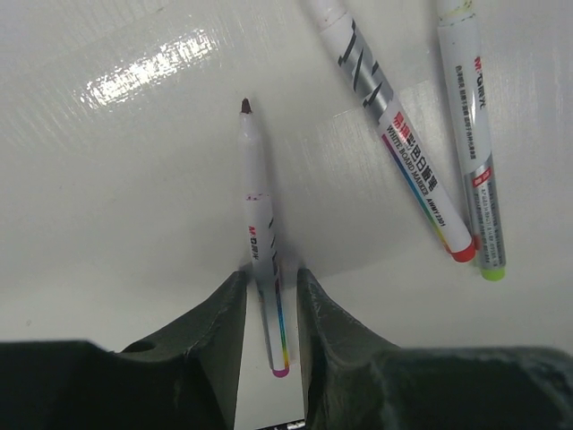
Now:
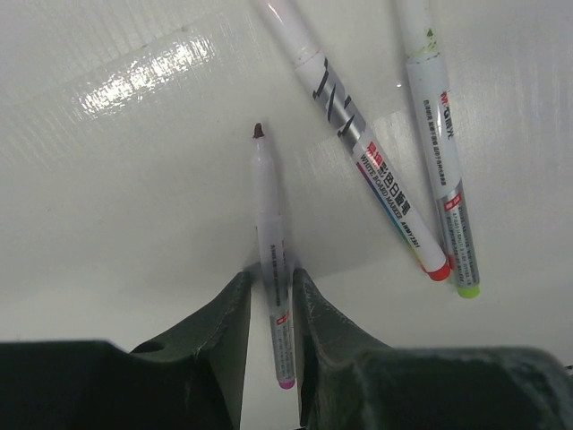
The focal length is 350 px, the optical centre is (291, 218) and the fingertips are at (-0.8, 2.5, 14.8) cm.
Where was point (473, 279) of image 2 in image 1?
[499, 261]
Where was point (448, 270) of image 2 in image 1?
[474, 250]
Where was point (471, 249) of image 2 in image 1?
[499, 228]
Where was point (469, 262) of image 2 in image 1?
[496, 242]
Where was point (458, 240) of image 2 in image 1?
[486, 218]
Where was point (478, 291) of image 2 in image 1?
[504, 273]
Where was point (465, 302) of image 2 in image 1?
[489, 285]
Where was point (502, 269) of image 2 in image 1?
[529, 250]
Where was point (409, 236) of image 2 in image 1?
[435, 213]
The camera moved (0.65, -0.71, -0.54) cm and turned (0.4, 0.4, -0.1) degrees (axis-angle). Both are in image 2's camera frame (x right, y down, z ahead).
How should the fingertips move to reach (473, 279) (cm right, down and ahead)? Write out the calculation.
In image 1: (499, 261)
Lens distortion: small
Corrected for the turn = (499, 261) rotated by (-0.4, -0.4, 0.1) degrees = (496, 264)
Shift in x = 496 - 473 = 23 px
Pixels from centre = 496 - 291 = 205 px
Depth = (focal length * move right - pixels from centre * move ahead) / shift = (350 * 0.65 - 205 * (-0.54)) / 23 = (227.5 - (-110.7)) / 23 = 338.2 / 23 = 14.7 cm
Right of the camera = (x - centre x) * depth / focal length = (473 - 291) * 14.7 / 350 = 7.6 cm
Down from the camera = (y - centre y) * depth / focal length = (279 - 218) * 14.7 / 350 = 2.6 cm
From the fingertips = (right, down, depth) - fingertips = (7.6, 2.6, 14.7) - (-0.8, 2.5, 14.8) = (8.4, 0.1, -0.1) cm
If I closed now, would that point be between the fingertips? no
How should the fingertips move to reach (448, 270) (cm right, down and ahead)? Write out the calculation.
In image 1: (474, 250)
Lens distortion: small
Corrected for the turn = (474, 250) rotated by (-0.4, -0.4, 0.1) degrees = (471, 253)
Shift in x = 471 - 448 = 23 px
Pixels from centre = 471 - 291 = 180 px
Depth = (focal length * move right - pixels from centre * move ahead) / shift = (350 * 0.65 - 180 * (-0.54)) / 23 = (227.5 - (-97.2)) / 23 = 324.7 / 23 = 14.1 cm
Right of the camera = (x - centre x) * depth / focal length = (448 - 291) * 14.1 / 350 = 6.3 cm
Down from the camera = (y - centre y) * depth / focal length = (270 - 218) * 14.1 / 350 = 2.1 cm
From the fingertips = (right, down, depth) - fingertips = (6.3, 2.1, 14.1) - (-0.8, 2.5, 14.8) = (7.1, -0.4, -0.7) cm
If I closed now, would that point be between the fingertips? no
